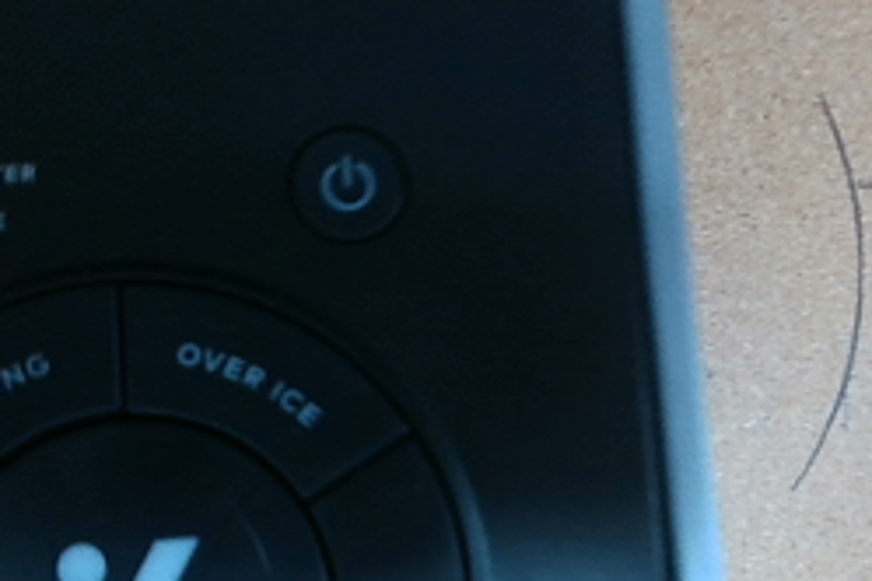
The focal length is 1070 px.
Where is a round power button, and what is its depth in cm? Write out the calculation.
Location: (348, 180)
Opposite edges: (295, 185), (404, 185)
Size in pixels = 404 - 295 = 109 px
True size: about 1.1 cm
Depth = focal length * true size / size in pixels = 1070 * 1.1 / 109 = 10.8 cm
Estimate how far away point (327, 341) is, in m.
0.110
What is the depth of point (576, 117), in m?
0.115
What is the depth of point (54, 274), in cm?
10.8
